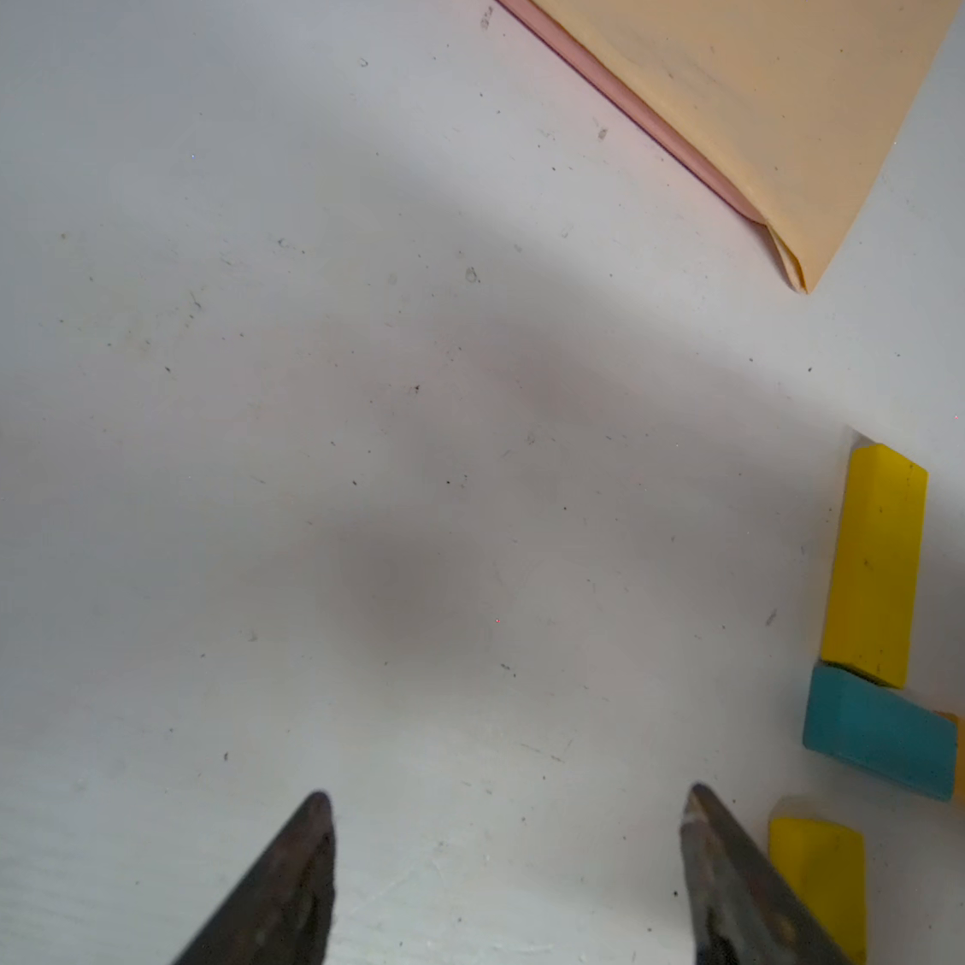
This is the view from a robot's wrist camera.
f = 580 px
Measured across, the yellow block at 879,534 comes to 0.034 metres.
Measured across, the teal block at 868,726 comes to 0.030 metres.
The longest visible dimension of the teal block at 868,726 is 0.063 metres.
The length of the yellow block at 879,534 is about 0.091 metres.
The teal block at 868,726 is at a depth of 0.213 metres.
